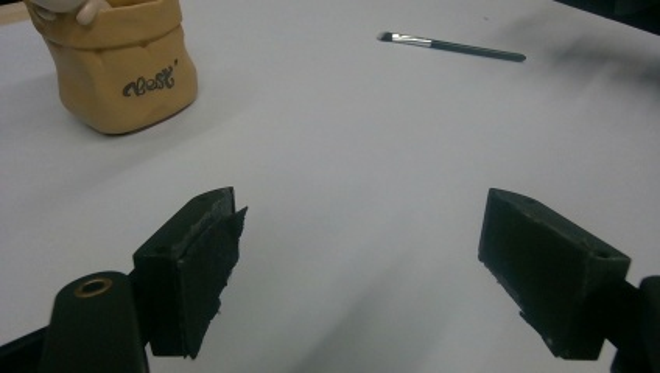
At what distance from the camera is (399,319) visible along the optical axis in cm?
16.8

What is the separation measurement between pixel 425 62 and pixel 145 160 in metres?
0.27

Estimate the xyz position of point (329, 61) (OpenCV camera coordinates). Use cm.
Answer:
(-0.1, -11.7, 31.4)

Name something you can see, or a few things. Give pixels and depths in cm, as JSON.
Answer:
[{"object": "holder", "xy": [120, 66], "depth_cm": 19.1}, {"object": "brush", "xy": [452, 47], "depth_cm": 35.5}]

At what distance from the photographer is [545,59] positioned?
1.202 feet

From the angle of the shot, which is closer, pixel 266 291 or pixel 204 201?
pixel 204 201

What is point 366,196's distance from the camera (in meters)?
0.22

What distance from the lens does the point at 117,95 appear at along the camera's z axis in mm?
200

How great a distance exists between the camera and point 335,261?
0.606ft

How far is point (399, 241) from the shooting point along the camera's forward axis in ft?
0.65

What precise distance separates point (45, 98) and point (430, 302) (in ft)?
0.95

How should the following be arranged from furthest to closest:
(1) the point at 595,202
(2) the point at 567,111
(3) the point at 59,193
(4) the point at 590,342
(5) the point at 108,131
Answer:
(2) the point at 567,111
(1) the point at 595,202
(5) the point at 108,131
(3) the point at 59,193
(4) the point at 590,342

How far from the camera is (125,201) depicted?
0.19m

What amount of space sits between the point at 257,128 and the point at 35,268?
14.8 centimetres

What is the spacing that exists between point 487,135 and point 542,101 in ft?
0.30

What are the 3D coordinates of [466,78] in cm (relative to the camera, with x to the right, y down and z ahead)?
(13.0, -10.4, 32.3)

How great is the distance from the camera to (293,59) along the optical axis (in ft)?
1.01

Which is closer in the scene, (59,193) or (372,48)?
(59,193)
